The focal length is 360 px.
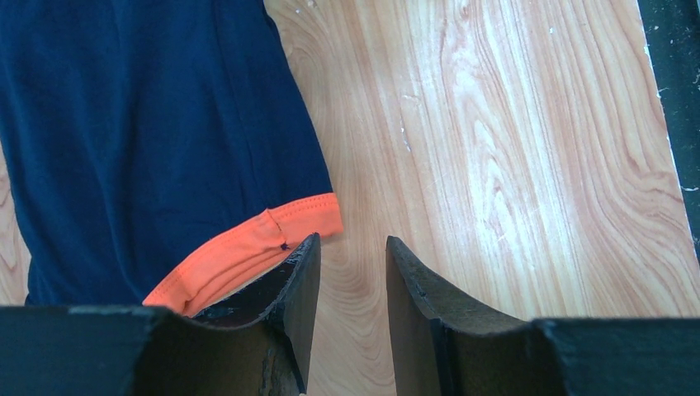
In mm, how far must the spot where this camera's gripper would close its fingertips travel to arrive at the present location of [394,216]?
44

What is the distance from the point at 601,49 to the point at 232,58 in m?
0.179

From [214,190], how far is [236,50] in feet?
0.239

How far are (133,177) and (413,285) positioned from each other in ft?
0.569

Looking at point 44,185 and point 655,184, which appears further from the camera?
point 44,185

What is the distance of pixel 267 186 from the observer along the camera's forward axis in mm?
184

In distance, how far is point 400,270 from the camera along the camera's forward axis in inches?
4.10

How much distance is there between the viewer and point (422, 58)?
0.178 m

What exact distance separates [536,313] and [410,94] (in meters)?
0.129

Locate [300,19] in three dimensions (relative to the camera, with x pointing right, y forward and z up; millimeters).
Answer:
(-29, 184, 95)

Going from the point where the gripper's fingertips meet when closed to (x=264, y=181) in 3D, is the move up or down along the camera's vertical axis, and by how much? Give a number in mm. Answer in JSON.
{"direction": "up", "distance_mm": 28}

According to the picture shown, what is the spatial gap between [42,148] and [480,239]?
24.3cm

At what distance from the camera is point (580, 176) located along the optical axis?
0.566 feet

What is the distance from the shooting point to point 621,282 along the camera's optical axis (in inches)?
6.86

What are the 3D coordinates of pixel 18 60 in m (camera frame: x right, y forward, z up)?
(-0.186, 0.195, 0.078)

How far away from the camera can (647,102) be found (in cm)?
16.5

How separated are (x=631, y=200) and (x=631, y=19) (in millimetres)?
84

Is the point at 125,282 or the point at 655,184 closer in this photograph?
the point at 655,184

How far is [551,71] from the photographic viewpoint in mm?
170

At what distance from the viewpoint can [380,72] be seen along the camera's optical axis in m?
0.181

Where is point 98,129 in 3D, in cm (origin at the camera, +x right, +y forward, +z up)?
(-14.1, 19.3, 3.9)

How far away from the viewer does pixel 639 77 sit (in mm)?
165

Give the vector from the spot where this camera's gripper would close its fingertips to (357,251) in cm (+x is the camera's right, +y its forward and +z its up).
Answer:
(0.2, 4.2, -0.9)

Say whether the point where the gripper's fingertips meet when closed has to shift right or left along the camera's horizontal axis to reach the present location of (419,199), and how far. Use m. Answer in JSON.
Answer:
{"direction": "right", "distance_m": 0.034}

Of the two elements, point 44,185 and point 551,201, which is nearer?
point 551,201
